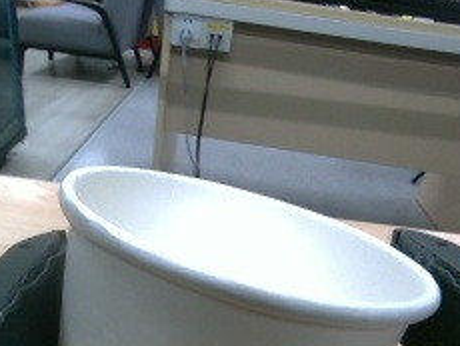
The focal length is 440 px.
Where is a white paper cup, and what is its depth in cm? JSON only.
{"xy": [243, 307], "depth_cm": 5.3}
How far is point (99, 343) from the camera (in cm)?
6.5
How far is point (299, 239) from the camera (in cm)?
11.2
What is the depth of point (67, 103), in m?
2.586
